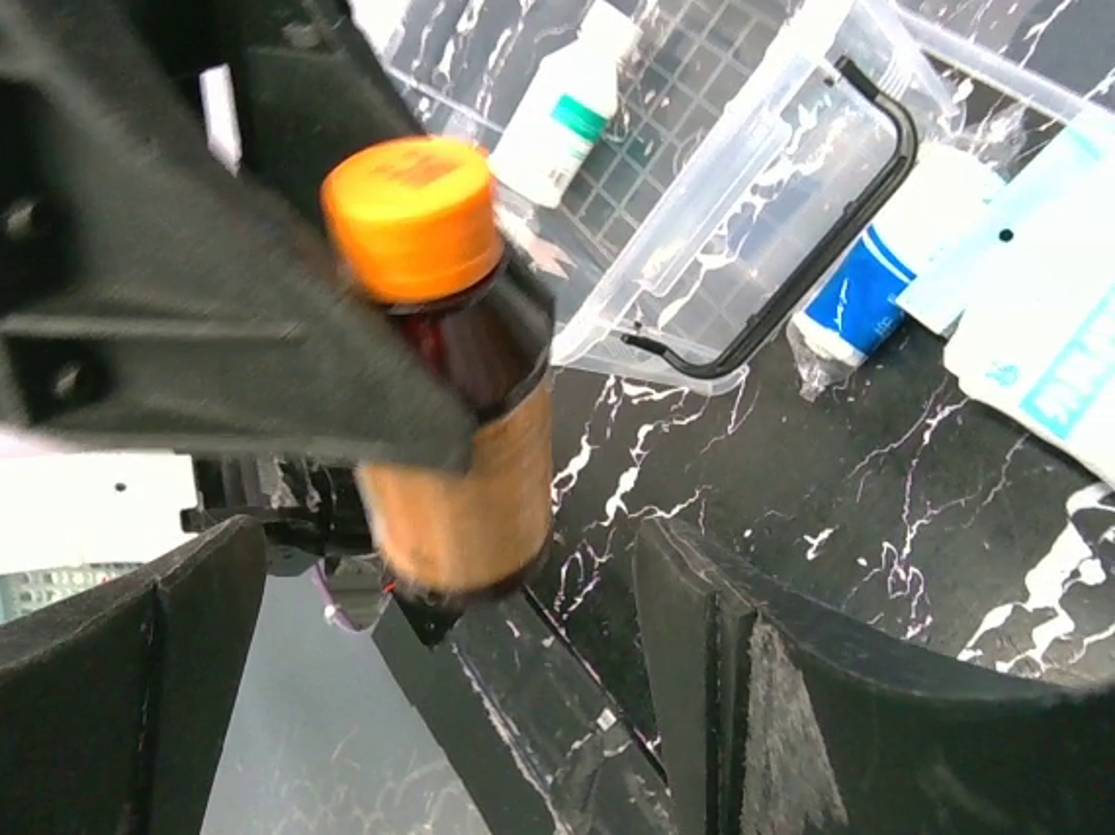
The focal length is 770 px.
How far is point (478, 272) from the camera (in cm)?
12.8
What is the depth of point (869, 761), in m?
0.062
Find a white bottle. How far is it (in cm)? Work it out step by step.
Position in the image: (560, 118)
Endpoints: (515, 189), (623, 15)
Size in the image = √((623 − 515)² + (189 − 15)²) = 205 px
Physical size ≈ 9.9 cm
Depth = focal length × physical size / size in the image = 770 × 9.9 / 205 = 37.2 cm
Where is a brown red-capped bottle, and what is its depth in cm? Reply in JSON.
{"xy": [407, 202], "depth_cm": 11.8}
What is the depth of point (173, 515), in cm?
40.9
